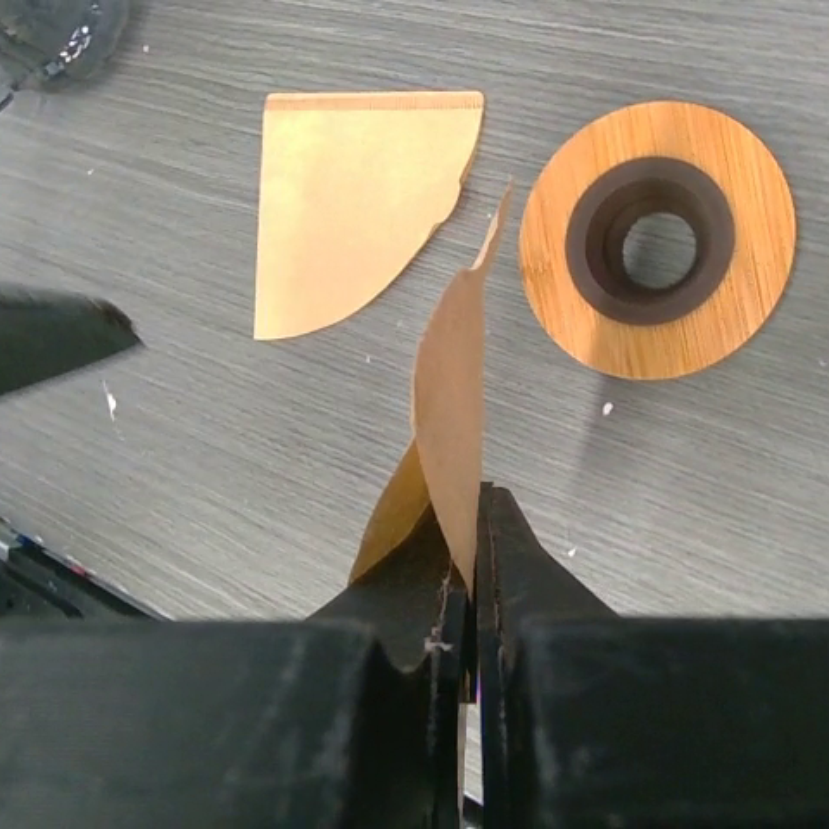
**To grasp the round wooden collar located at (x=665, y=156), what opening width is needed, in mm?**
98 millimeters

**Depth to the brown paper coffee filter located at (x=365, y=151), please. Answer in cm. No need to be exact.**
34 centimeters

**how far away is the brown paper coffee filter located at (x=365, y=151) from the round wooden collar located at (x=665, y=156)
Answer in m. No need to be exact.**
0.14 meters

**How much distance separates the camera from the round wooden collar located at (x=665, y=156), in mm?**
264 millimeters

